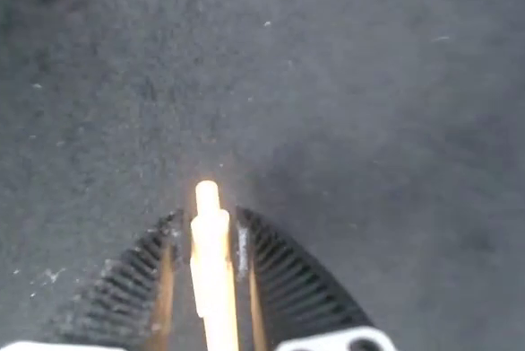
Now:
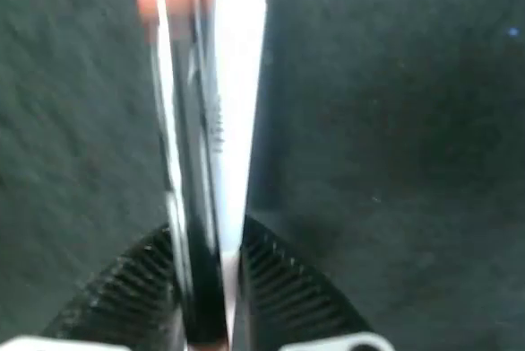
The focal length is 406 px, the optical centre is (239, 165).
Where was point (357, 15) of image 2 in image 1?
out of view
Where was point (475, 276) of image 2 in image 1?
[488, 160]
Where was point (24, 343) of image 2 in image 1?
on the gripper
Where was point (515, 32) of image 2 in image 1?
out of view
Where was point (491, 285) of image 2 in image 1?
[497, 174]
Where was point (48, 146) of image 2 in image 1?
out of view
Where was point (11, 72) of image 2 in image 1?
out of view
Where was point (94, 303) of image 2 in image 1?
on the gripper
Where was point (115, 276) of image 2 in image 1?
on the gripper
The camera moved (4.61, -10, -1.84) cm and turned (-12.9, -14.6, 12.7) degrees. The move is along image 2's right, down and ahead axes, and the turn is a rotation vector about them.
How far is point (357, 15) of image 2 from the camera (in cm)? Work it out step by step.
Same point in image 1: out of view, so can't triangulate
Depth ≈ 9.9 cm
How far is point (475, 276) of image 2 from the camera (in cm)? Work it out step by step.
Same point in image 1: (488, 160)
Lens distortion: small
Without the rotation = (488, 160) rotated by (12.9, 14.6, -12.7) degrees = (658, -31)
Disparity in y = -31 − 276 = -307 px
Pixels from centre = -31 − 165 = -196 px
Depth = (focal length × move down − pixels from centre × move ahead) ÷ disparity = (406 × (-10) − (-196) × (-1.84)) ÷ (-307) = (-4060 − 360.64) ÷ (-307) = -4420.64 ÷ (-307) = 14.4 cm
